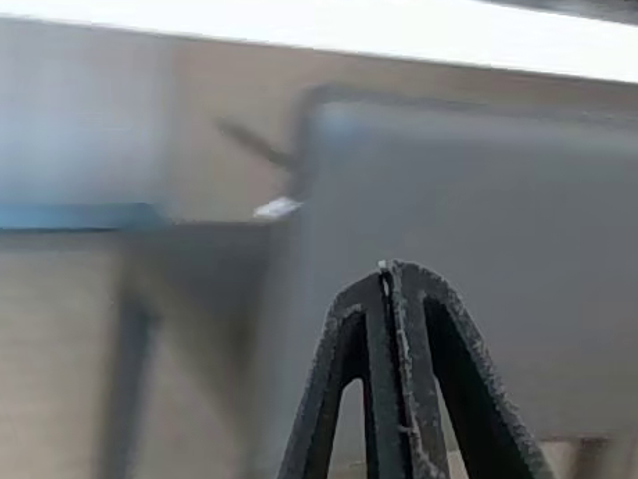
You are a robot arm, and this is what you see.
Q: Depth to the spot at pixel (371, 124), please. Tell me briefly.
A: 0.57 m, roughly.
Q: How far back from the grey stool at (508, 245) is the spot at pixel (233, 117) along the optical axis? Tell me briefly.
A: 1.48 m.
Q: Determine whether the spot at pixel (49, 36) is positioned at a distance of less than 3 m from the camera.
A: yes
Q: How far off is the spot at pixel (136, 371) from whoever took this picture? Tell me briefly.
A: Looks like 1.00 m.
